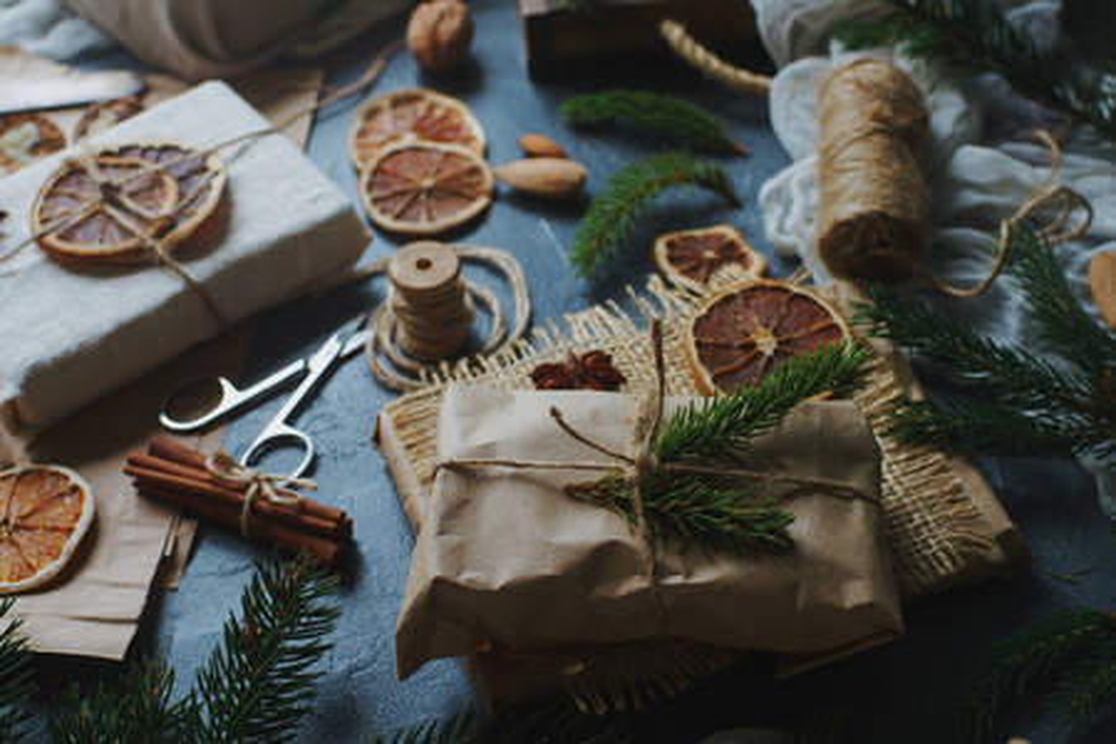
### What's the actual width across the spool of thread at column 871, row 172, in cm? Return JSON.
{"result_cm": 4}

### Please work out how wide the pine sprig at column 715, row 442 is. Use cm. Return JSON.
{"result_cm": 6}

### What's the span of the brown paper parcel at column 601, row 564 along its longest direction, in cm? Return JSON.
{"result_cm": 16}

### which one closer to camera, the pine sprig at column 715, row 442 or the spool of thread at column 871, row 172? Return JSON.
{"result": "pine sprig"}

### The bundle of cinnamon sticks at column 229, row 499 to the brown paper parcel at column 601, row 564, how far, in cm? Return JSON.
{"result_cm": 17}

### How far is the pine sprig at column 715, row 442 to the spool of thread at column 871, row 172, in cm? Return JSON.
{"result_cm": 19}

### So how far away from us is the bundle of cinnamon sticks in this picture, in cm? Return JSON.
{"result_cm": 60}

